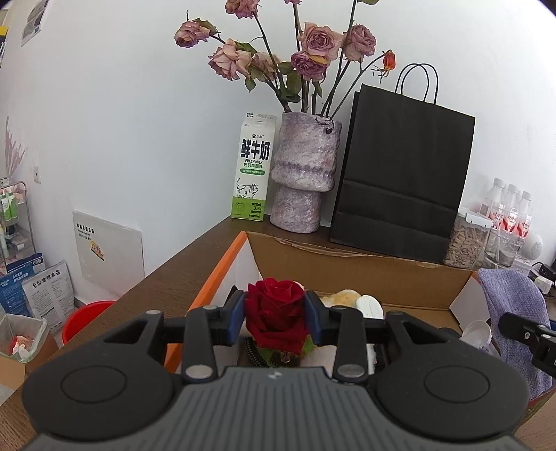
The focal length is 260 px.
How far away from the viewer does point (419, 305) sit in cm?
31.6

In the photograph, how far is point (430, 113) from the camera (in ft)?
1.340

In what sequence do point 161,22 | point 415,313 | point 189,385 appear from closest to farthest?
point 189,385 → point 415,313 → point 161,22

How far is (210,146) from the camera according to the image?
63.5 cm

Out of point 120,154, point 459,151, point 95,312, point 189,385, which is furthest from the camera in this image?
point 95,312

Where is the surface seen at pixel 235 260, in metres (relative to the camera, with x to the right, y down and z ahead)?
(-0.039, 0.028, 0.250)

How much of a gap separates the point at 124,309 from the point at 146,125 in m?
0.617

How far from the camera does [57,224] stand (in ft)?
2.986

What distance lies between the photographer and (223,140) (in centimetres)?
62.2

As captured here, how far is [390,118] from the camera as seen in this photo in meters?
0.434

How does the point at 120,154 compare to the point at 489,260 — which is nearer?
the point at 489,260

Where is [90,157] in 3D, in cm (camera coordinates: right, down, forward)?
(-67.6, -27.3, 74.1)

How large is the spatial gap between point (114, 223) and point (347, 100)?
2.723 ft

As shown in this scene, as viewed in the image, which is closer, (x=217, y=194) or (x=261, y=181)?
(x=261, y=181)

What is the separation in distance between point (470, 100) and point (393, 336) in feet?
2.198

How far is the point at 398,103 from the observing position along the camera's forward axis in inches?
16.66

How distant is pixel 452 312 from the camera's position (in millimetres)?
301

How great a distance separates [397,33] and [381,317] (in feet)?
2.082

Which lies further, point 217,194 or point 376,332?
point 217,194

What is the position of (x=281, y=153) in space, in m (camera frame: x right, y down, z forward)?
(0.011, -0.154, 0.495)

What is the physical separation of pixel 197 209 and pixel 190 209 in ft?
0.070

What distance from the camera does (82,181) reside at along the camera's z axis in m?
0.786

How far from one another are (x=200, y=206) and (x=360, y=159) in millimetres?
441
